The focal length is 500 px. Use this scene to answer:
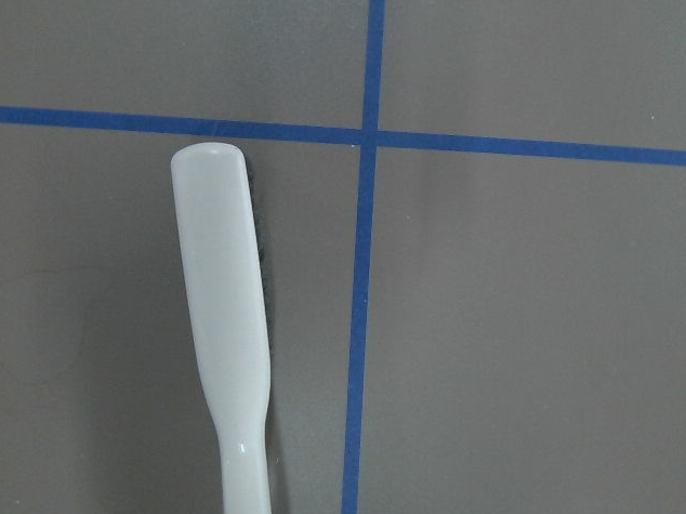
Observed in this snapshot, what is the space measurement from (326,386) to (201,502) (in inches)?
4.27

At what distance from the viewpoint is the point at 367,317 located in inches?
12.73

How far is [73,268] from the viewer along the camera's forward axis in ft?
1.004

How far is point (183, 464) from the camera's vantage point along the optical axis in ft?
1.047

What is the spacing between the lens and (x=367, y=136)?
1.040 ft

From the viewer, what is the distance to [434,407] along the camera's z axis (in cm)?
32.9

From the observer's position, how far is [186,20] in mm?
304

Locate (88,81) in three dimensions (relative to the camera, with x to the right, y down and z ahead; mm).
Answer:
(-153, -106, 301)

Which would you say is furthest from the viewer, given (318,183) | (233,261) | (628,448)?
(628,448)

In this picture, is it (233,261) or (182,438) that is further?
(182,438)

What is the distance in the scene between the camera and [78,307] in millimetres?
308

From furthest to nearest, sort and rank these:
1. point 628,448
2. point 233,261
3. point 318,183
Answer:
point 628,448 > point 318,183 > point 233,261

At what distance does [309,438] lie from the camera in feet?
1.067

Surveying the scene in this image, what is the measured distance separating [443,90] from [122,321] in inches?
9.79

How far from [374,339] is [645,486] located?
0.217 m

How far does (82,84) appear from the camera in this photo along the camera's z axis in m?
0.301

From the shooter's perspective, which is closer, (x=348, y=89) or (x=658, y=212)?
(x=348, y=89)

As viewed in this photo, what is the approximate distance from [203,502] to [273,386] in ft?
0.283

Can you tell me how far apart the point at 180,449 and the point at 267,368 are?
3.19 inches

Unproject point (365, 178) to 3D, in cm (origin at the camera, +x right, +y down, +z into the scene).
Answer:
(1.4, -5.0, 31.8)

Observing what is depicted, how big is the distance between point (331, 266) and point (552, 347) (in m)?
0.157

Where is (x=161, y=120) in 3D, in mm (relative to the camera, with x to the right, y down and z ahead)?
(-111, -84, 307)

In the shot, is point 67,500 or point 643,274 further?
point 643,274
